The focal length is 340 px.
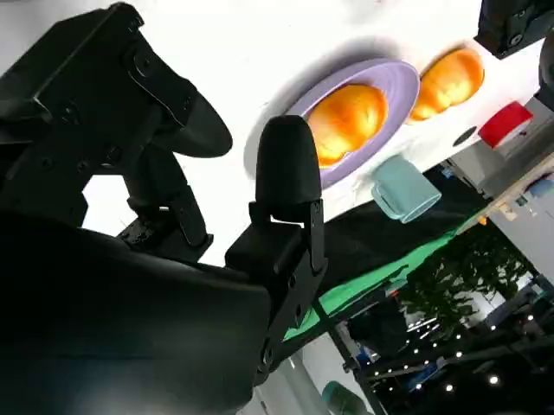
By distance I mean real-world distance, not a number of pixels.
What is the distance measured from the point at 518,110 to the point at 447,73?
0.411m

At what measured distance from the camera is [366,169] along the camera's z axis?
1.808 ft

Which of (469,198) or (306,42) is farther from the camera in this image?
(469,198)

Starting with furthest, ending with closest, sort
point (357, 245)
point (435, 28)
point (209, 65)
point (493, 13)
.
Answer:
point (357, 245) > point (435, 28) > point (209, 65) > point (493, 13)

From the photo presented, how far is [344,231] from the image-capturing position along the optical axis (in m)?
0.987

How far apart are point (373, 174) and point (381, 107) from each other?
0.269 m

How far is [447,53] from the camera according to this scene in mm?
379

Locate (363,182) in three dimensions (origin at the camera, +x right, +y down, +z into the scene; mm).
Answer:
(152, -41, 595)

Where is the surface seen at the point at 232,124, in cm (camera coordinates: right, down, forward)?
(-3.8, -7.1, 29.1)

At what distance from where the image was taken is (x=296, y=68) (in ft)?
0.921

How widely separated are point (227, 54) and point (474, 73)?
11.62 inches

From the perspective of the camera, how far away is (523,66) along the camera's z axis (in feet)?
1.767

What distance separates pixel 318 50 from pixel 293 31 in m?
0.034

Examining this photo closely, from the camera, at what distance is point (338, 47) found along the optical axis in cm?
28.6

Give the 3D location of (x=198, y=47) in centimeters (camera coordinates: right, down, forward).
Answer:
(-5.3, -10.7, 22.6)

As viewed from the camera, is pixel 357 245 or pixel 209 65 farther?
pixel 357 245

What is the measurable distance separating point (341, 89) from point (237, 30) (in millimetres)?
121

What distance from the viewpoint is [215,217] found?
0.404 metres

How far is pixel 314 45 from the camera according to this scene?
272 mm

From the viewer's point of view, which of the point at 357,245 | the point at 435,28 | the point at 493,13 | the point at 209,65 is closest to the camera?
the point at 493,13

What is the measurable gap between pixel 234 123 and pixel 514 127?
0.628 meters

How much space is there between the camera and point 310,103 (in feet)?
0.928

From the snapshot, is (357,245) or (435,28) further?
(357,245)
